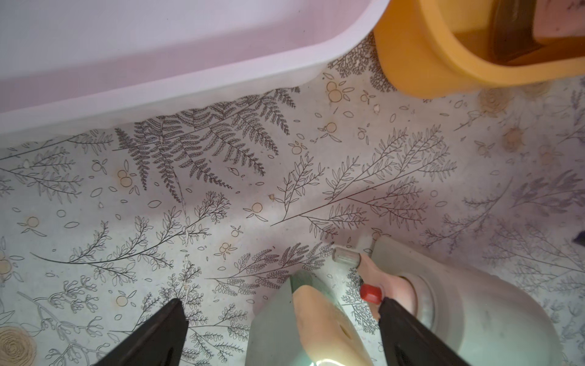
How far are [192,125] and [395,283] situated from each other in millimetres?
177

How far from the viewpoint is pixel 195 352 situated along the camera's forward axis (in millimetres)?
178

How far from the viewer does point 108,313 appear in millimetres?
171

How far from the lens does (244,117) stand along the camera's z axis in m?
0.16

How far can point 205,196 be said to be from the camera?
0.17 metres

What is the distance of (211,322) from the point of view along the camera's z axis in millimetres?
177

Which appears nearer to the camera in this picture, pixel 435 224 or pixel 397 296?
pixel 397 296

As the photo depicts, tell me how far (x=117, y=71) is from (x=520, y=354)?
0.29 meters

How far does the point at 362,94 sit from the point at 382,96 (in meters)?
0.02

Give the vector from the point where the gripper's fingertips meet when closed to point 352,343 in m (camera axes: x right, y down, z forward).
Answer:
(0.038, 0.031, 0.020)

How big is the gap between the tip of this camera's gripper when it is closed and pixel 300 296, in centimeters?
4.6

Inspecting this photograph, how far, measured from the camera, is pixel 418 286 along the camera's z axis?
11.8 centimetres

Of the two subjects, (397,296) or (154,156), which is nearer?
(397,296)

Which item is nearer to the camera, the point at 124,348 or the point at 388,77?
the point at 124,348

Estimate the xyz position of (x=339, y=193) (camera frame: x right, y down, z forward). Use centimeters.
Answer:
(4.6, 0.3, 17.3)

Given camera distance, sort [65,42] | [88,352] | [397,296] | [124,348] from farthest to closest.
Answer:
[88,352] > [65,42] > [397,296] > [124,348]

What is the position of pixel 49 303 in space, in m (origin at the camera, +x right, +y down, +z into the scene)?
(-0.195, 0.087, 0.168)

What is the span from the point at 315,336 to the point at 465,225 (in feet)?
0.54

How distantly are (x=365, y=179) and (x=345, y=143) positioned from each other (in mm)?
34

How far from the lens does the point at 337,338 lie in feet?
0.37

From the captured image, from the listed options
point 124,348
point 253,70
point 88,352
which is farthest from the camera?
point 88,352

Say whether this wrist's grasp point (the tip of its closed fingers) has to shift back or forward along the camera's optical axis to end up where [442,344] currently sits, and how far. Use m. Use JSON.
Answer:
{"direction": "back", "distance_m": 0.029}

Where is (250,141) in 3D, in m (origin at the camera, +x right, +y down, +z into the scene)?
(-0.028, -0.036, 0.166)

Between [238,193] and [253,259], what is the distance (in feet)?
0.18

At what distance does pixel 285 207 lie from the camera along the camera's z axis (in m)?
0.17

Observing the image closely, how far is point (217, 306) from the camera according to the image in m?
0.18

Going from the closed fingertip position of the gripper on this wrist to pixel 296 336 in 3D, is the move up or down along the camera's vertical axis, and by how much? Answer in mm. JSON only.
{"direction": "down", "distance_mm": 30}
